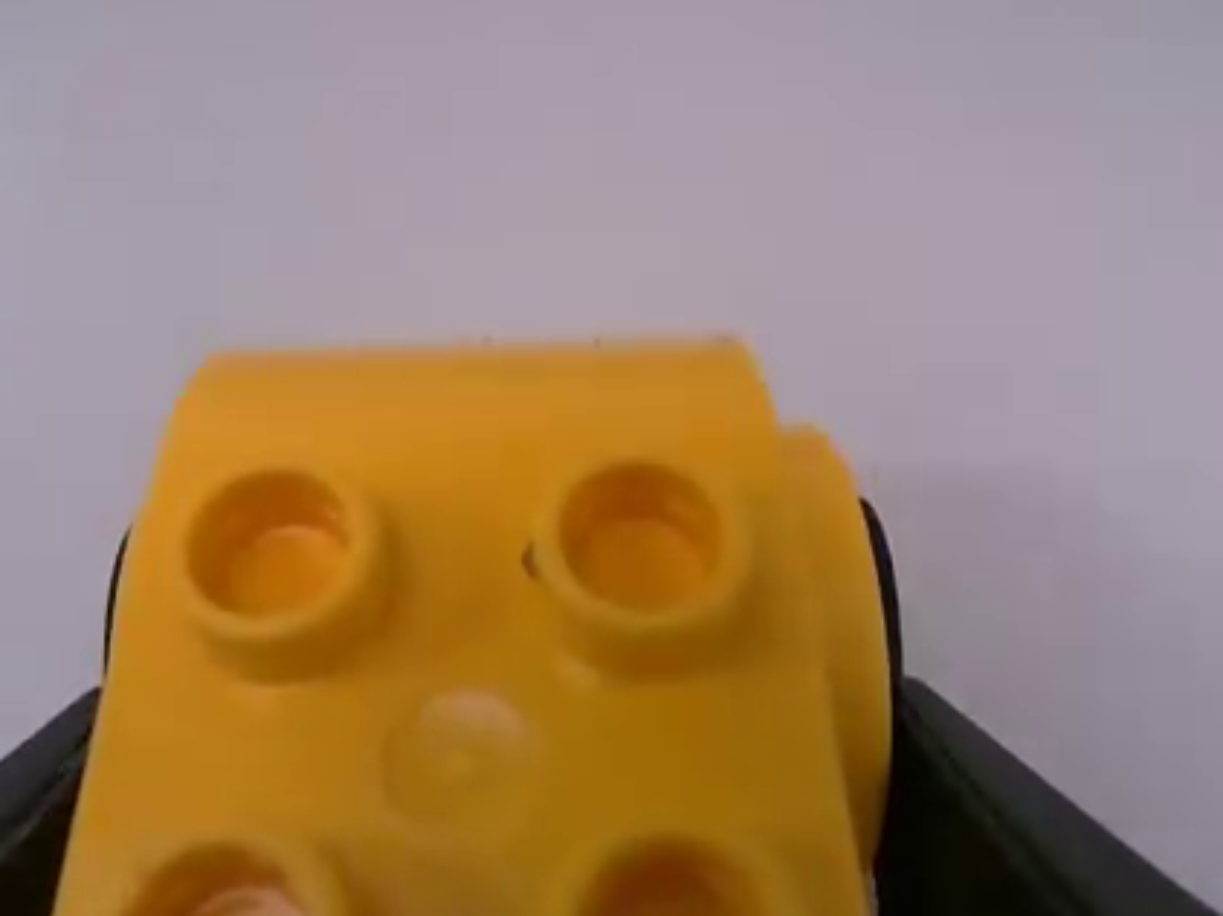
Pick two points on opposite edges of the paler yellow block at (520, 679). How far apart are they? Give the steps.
Physical size ~ 5.3 cm
Edge pixels: (108, 679), (885, 679)
Apparent size = 885 - 108 = 777 px
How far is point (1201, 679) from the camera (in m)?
0.106
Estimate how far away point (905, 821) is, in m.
0.084
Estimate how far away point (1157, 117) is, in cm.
14.3
